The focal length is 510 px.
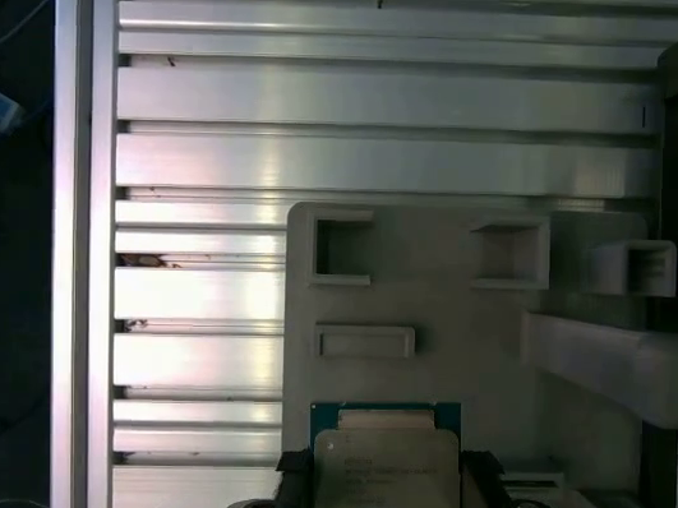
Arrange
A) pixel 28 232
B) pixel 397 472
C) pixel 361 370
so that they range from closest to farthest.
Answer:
pixel 397 472 → pixel 361 370 → pixel 28 232

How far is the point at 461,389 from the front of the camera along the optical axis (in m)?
0.294

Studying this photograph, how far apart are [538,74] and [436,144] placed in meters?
0.077

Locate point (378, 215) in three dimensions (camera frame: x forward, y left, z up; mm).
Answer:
(297, -23, 23)

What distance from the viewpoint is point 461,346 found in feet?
0.969

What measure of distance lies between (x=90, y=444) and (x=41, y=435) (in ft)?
3.263

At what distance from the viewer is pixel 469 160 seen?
0.305 meters

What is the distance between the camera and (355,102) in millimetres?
307

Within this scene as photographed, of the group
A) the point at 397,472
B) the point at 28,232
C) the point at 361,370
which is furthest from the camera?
the point at 28,232

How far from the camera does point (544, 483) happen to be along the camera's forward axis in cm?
27.2

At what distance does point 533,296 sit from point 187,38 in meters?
0.258

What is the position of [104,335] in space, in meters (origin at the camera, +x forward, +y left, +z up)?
(0.302, 0.140, -0.048)

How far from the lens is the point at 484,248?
0.973 feet

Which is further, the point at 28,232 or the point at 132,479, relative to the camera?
the point at 28,232

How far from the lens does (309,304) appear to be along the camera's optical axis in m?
0.296

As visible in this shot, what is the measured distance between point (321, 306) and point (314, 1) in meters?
0.183

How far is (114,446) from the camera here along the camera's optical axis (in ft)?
0.989

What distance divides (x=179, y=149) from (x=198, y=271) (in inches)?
2.88

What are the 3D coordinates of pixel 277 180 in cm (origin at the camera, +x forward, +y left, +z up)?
(30.6, 3.6, 4.4)

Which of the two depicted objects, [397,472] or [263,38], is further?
[263,38]

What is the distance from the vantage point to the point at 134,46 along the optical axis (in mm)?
308

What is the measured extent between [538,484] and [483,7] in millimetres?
283

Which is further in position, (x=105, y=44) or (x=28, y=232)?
(x=28, y=232)
